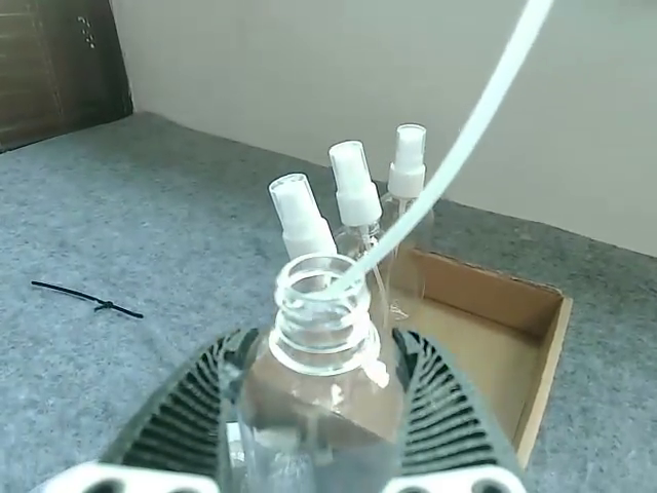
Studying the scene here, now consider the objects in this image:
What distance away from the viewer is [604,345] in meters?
0.329

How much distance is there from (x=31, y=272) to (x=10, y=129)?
33.2cm

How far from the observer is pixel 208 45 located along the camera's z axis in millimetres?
589

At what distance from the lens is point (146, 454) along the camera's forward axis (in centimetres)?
8.1

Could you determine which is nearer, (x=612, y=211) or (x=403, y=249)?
(x=403, y=249)

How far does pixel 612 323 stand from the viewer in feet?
1.141

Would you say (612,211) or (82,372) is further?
(612,211)

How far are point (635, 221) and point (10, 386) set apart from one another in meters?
0.502

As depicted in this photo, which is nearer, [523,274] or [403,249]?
[403,249]

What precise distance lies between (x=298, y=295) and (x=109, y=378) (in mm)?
247

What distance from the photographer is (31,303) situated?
1.164 feet

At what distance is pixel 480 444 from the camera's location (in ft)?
0.279

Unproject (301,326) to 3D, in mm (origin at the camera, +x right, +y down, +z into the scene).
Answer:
(-9, 18, 106)

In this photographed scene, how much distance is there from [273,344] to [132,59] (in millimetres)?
701

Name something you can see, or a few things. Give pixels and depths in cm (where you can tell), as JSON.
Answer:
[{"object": "pale wall", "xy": [309, 62], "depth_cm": 52.1}, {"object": "cardboard box", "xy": [513, 340], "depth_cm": 33.0}, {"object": "clear open-necked bottle", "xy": [313, 385]}]

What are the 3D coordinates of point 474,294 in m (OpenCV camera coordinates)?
(0.100, 0.035, 0.344)

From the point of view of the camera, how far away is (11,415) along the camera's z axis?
27.2cm

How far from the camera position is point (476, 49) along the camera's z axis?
42.2 centimetres
